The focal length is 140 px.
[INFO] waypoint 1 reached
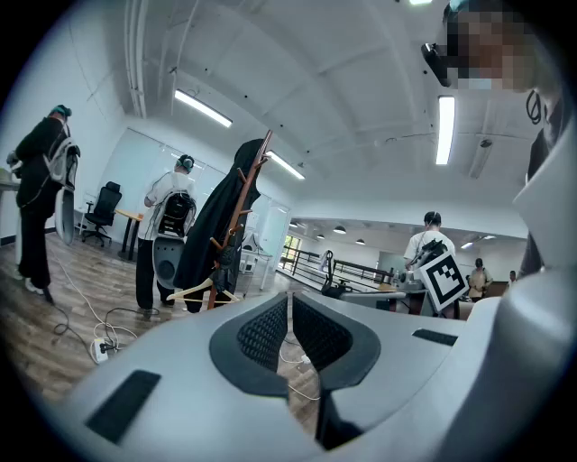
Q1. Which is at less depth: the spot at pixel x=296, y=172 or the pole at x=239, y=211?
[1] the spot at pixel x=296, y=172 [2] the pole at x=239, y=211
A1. 2

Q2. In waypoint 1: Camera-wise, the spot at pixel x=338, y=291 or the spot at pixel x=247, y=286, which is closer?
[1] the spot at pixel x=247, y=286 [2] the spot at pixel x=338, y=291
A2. 2

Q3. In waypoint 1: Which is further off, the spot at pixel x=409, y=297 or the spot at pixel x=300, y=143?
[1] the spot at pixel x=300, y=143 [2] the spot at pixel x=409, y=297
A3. 1

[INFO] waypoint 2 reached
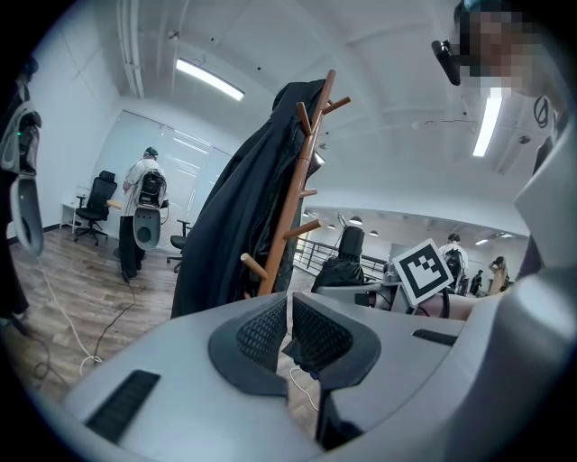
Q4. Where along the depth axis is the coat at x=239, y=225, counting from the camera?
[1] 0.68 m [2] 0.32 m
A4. 2

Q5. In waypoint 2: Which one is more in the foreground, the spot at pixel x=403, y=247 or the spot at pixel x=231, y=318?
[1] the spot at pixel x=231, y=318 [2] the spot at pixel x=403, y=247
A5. 1

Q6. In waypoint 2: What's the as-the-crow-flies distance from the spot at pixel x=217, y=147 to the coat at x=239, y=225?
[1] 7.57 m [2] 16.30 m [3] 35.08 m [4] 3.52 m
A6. 4

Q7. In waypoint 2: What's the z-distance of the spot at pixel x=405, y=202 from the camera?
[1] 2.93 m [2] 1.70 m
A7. 1

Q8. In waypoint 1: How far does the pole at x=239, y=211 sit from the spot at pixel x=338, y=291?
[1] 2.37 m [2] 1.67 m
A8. 1

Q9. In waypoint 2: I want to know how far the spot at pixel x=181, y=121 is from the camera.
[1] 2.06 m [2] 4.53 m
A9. 1

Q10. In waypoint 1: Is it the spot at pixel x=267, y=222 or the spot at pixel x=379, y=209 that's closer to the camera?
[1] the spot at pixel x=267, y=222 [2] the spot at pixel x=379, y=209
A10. 2

